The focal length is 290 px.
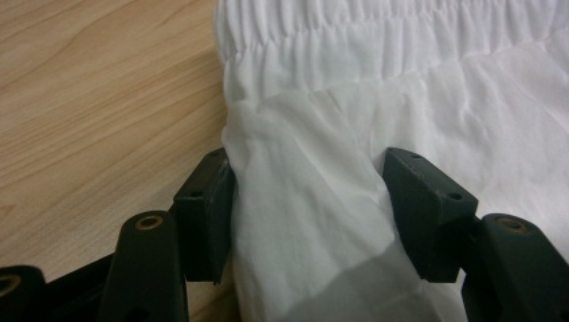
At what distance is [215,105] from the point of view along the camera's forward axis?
118mm

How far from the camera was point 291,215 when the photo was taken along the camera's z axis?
7.9 cm

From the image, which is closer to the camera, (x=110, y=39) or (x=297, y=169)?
(x=297, y=169)

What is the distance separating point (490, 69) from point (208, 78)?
0.385ft

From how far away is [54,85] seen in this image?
0.399 feet

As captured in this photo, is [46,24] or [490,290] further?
[46,24]

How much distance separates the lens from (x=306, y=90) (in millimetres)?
104

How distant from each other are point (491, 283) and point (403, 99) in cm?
6.7

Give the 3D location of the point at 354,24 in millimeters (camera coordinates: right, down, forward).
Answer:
(30, -57, 121)

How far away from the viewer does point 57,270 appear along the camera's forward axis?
3.71 inches

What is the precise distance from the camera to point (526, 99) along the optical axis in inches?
4.41

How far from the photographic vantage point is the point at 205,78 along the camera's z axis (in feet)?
0.41

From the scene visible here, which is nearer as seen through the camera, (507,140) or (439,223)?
(439,223)

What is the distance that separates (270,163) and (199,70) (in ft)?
0.22

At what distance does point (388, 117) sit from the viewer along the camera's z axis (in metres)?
0.10

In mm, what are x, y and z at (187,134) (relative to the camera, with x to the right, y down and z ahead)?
(-38, -10, 116)

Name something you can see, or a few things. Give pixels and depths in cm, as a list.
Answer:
- gathered waistband (403, 26): 11.8 cm

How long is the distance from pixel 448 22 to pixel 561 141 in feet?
0.20
